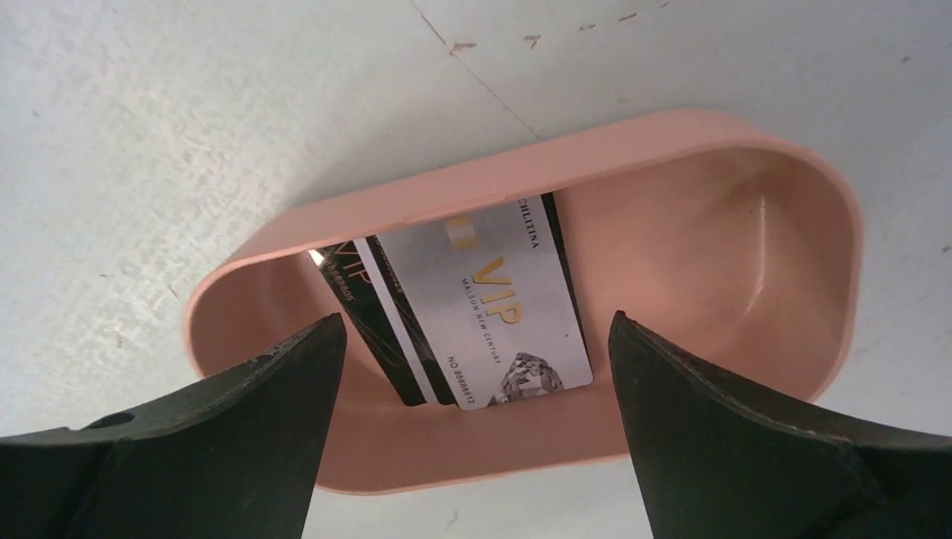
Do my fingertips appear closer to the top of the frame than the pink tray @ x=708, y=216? No
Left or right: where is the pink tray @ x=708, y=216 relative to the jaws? Right
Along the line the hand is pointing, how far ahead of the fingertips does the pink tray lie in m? 0.030m
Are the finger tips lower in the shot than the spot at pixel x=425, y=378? No
